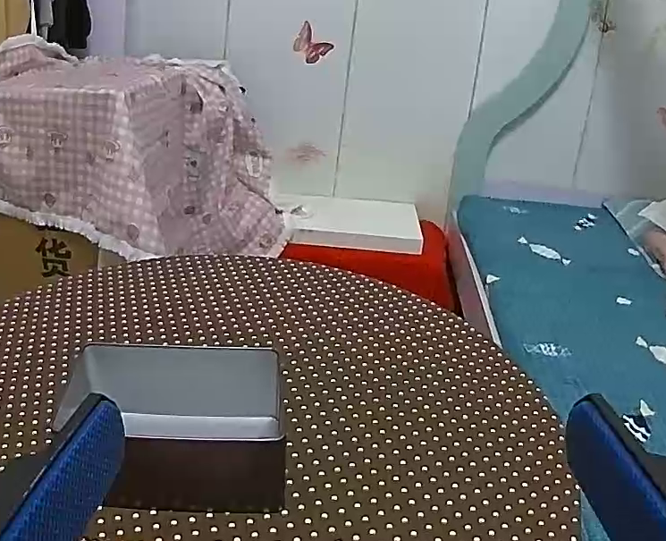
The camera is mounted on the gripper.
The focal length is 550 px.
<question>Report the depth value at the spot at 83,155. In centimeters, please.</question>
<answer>104.1</answer>
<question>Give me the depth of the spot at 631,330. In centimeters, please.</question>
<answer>109.2</answer>
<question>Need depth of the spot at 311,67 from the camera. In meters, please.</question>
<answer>1.626</answer>
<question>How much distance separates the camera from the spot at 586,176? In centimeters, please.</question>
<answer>169.9</answer>
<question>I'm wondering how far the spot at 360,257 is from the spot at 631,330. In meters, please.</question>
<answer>0.749</answer>
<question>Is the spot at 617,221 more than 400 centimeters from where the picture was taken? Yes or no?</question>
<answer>no</answer>
